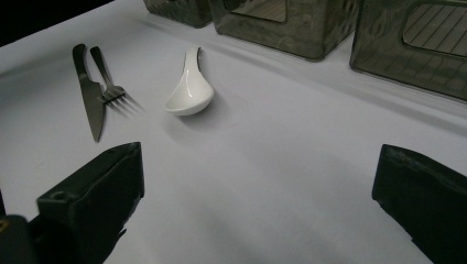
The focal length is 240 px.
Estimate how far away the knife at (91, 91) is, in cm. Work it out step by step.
True size ≈ 2.3 cm
Endpoints: (81, 94), (101, 89)
Size in pixels = √((101 − 81)² + (94 − 89)²) = 21 px
Distance from the camera = focal length × true size ÷ size in pixels = 240 × 2.3 ÷ 21 = 26.3 cm
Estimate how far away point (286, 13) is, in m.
0.21
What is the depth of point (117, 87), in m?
0.25
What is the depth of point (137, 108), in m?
0.23
